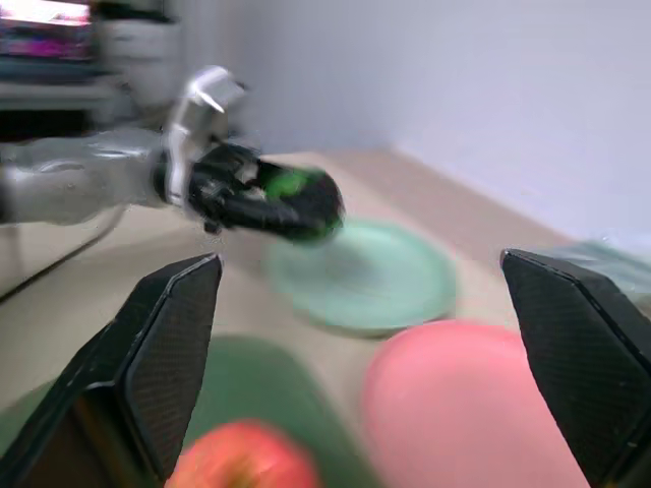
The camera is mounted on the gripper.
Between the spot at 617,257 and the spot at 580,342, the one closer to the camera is the spot at 580,342.
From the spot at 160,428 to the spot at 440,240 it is 0.51 m.
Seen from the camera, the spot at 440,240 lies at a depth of 0.53 m.
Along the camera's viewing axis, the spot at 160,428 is 0.07 m out.
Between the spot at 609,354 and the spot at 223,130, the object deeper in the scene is the spot at 223,130.
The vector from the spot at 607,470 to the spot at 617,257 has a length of 0.56 m.
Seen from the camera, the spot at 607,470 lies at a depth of 0.06 m.
